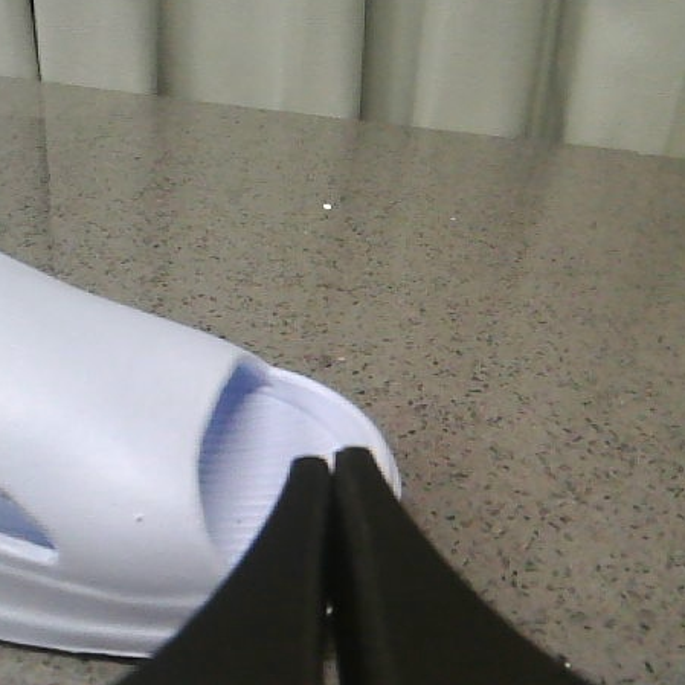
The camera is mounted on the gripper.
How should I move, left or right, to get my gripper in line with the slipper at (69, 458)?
Looks like left.
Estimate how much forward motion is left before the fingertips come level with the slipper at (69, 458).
Around 38 millimetres to go.
